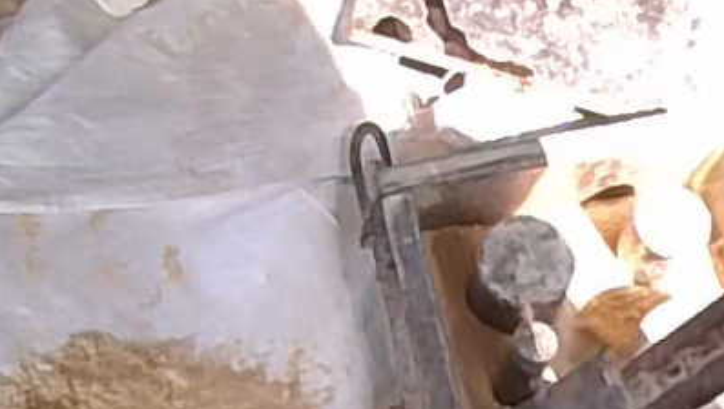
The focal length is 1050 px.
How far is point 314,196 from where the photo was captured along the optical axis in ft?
2.494

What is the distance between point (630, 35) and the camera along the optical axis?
2.577 ft

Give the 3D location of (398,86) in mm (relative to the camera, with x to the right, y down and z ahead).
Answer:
(27, -89, 788)

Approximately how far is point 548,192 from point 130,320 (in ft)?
0.987

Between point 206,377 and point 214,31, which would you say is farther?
point 214,31

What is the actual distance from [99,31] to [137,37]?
1.58 inches

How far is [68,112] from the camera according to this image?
764 millimetres

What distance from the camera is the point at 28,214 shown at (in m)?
0.740

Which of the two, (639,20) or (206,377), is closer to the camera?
(206,377)

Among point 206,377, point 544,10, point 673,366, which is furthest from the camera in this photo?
point 544,10

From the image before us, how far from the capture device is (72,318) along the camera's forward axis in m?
0.723

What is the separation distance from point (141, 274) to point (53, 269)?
0.061 metres

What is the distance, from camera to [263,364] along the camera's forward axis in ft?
2.345

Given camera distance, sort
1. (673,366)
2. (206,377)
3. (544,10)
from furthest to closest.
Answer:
(544,10) > (206,377) > (673,366)

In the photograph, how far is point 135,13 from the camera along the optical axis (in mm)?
813

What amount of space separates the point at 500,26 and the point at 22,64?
1.192ft

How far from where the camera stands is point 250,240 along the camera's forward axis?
29.61 inches

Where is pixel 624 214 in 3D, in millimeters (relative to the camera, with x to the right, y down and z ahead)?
(173, 6, 700)

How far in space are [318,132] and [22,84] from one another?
22.9 centimetres

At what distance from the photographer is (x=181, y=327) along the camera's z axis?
0.727 metres

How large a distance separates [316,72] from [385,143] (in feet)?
0.343

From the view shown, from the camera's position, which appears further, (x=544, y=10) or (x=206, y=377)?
(x=544, y=10)

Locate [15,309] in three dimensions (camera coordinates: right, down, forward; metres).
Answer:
(-0.238, 0.072, 0.717)
